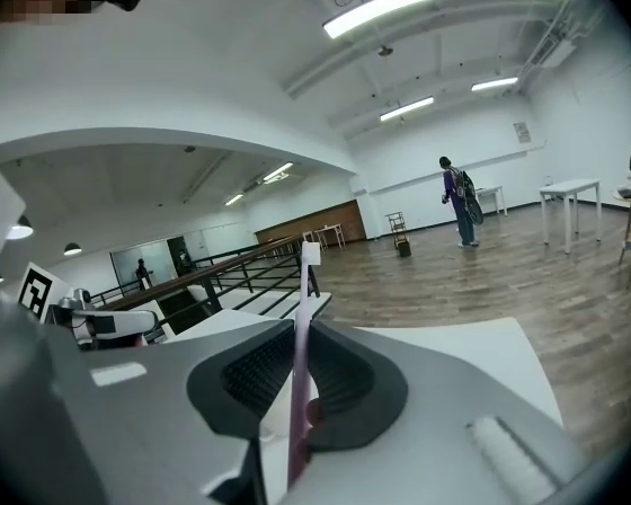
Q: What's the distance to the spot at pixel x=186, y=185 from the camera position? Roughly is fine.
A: About 436 centimeters
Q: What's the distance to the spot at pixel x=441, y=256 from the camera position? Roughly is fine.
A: About 251 centimeters
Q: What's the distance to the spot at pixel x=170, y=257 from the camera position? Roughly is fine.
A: About 499 centimeters
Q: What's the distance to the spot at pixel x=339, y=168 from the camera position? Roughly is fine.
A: About 371 centimeters
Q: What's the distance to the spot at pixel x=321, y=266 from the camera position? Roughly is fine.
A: About 411 centimeters
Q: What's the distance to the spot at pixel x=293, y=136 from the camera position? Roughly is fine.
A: About 227 centimeters
